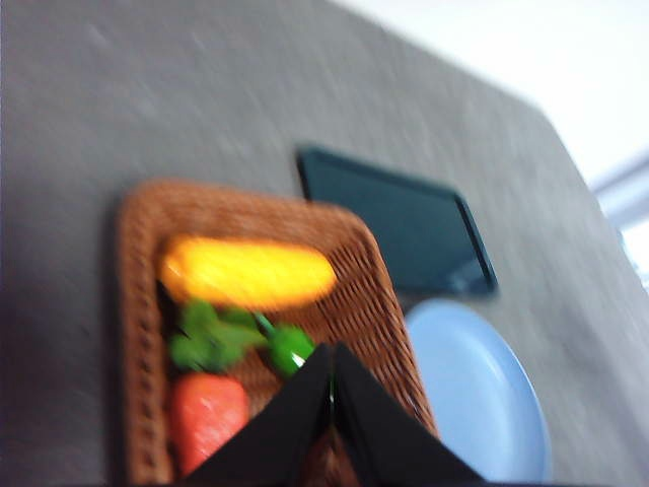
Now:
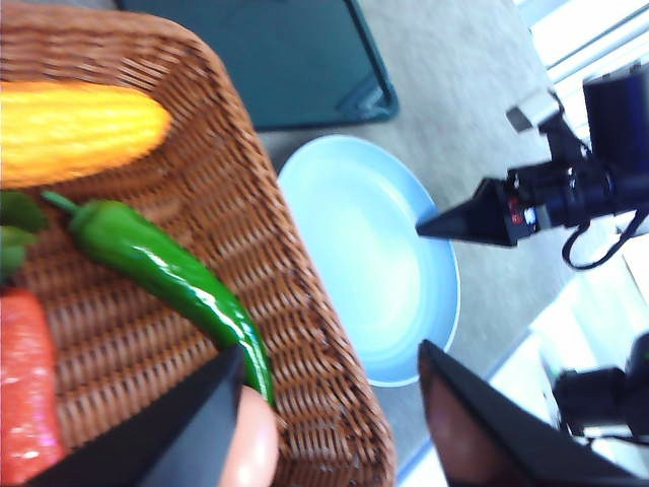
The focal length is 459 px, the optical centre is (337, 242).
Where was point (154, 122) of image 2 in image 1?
[324, 277]
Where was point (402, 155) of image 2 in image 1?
[499, 330]
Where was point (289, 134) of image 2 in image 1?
[404, 294]
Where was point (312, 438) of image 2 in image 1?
out of view
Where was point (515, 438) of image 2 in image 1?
on the gripper
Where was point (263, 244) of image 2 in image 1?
[391, 382]
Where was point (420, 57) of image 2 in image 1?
[517, 250]
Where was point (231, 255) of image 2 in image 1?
hidden
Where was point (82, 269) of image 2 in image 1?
[259, 374]
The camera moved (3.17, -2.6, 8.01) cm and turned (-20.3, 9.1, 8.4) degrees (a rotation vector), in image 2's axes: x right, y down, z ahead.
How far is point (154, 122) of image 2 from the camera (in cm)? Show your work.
In image 1: (324, 277)
Lens distortion: small
With the camera's turn undone = (324, 277) rotated by (20.3, -9.1, -8.4) degrees = (241, 118)
Disparity in x = 241 - 154 = 87 px
Pixels from centre = 241 - 337 = -96 px
Depth = (focal length * move right - pixels from centre * move ahead) / disparity = (459 * 3.17 - (-96) * 8.01) / 87 = (1455.03 - (-768.96)) / 87 = 2223.99 / 87 = 25.6 cm
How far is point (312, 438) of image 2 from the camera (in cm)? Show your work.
In image 1: out of view, so can't triangulate
Depth by eye ≈ 27.3 cm
